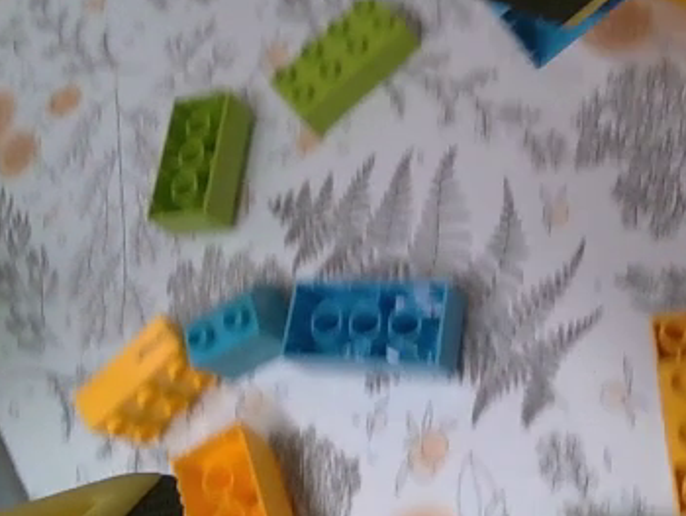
- In the camera's view, which direction should the gripper travel to get farther from the slanted blue brick at column 238, row 336, left or right?
= right
- If this photo were flipped left-to-right, would the slanted blue brick at column 238, row 336 appear to the right or left of the green brick at column 359, row 51?
= right
